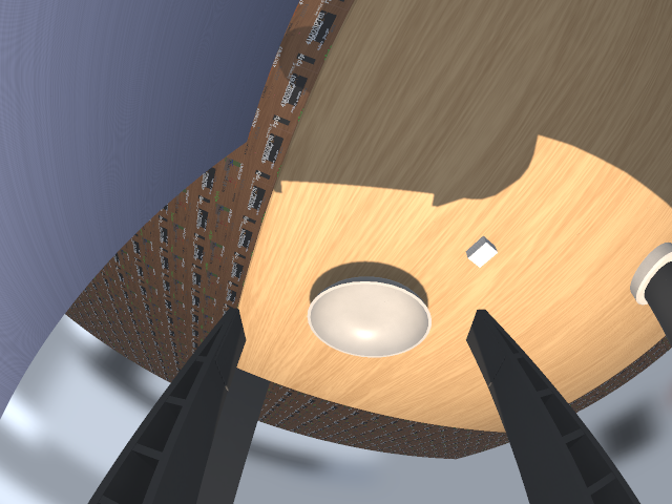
In gripper-forward terms, how far away is the block from the tips?
a: 60 millimetres b: 109 millimetres

b

Need to know: does aligning with the block require a leftward move of the jaws?
a: Yes b: No

b

from the fingertips, is the bowl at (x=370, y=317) under 100 millimetres away
a: No b: Yes

a

I'd like the distance from the camera to the point at (x=564, y=320).
a: 260 millimetres b: 492 millimetres c: 73 millimetres d: 137 millimetres

a

What lateral offset separates the point at (x=334, y=286) from the gripper's fingertips? I need it in millimeters. No need to be exact.

12 millimetres left.

How far would my fingertips travel in a straight line to get to the point at (x=505, y=221)?
a: 170 millimetres b: 243 millimetres c: 119 millimetres

a

From the fingertips, how far forward (along the gripper axis) is the point at (x=334, y=286)?
a: 116 millimetres b: 170 millimetres

a

